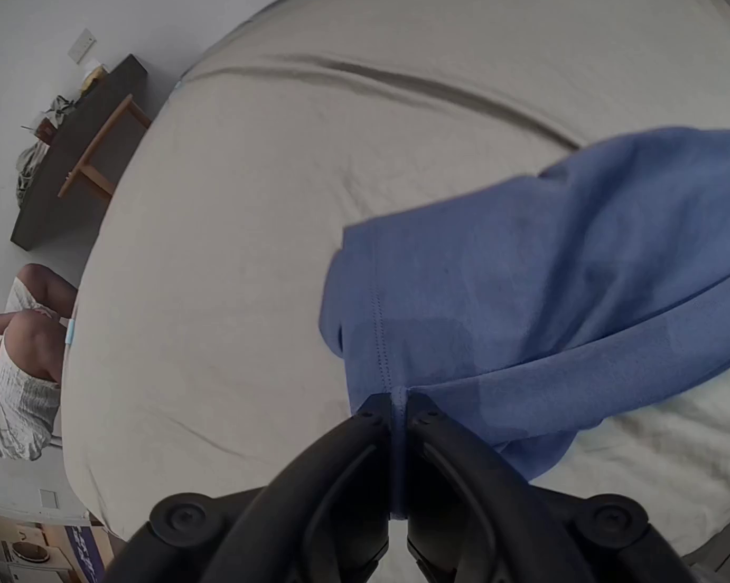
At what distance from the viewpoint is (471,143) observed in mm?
190

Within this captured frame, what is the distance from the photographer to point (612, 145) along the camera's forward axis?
0.400ft

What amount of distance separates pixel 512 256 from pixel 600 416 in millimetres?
88

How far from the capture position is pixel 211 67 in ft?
2.034

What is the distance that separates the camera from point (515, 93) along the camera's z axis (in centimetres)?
19.1

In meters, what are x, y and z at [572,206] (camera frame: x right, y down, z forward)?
(0.106, -0.043, 0.126)

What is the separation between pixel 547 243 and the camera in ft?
0.414

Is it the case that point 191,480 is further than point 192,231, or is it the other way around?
point 192,231

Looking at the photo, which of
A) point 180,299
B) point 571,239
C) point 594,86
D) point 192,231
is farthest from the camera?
point 192,231

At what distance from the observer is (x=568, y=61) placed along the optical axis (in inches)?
7.29

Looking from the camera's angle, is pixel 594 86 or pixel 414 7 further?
pixel 414 7

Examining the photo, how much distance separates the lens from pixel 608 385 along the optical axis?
0.096 m

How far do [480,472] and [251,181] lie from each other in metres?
0.302

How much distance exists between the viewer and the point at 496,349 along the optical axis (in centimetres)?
12.6

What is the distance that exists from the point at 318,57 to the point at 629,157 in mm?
417

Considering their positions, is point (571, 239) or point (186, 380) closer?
point (571, 239)

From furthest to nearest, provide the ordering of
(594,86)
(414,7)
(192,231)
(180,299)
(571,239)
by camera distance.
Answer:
(414,7) → (192,231) → (180,299) → (594,86) → (571,239)

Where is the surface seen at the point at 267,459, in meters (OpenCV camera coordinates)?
(-0.064, 0.107, 0.168)

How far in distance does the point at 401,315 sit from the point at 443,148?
0.132m

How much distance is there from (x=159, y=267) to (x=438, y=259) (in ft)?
1.023

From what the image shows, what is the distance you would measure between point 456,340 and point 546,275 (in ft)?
0.174

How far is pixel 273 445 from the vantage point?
0.170 m

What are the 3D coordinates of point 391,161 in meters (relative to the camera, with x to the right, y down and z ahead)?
(0.019, -0.098, 0.212)
